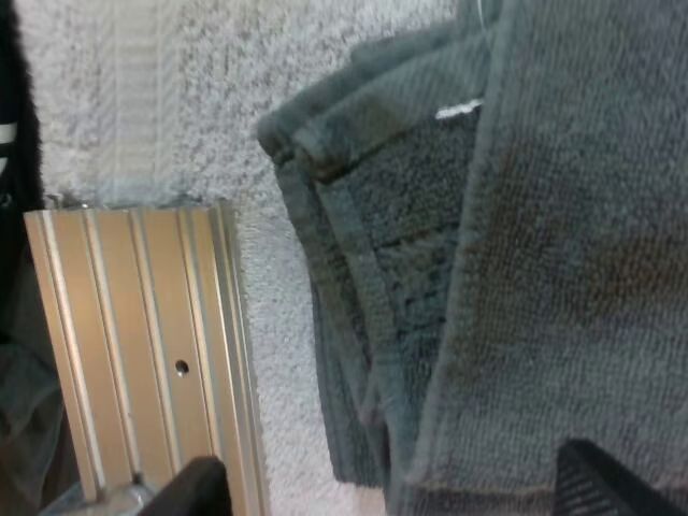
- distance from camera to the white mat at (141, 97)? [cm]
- 18.3 centimetres
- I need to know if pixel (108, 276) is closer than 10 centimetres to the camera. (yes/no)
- no
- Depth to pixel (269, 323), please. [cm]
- 20.2 centimetres
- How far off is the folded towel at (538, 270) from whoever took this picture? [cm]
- 16.4 centimetres
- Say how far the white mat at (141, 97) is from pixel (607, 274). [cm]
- 13.3 centimetres
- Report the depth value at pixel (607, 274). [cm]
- 16.2 centimetres
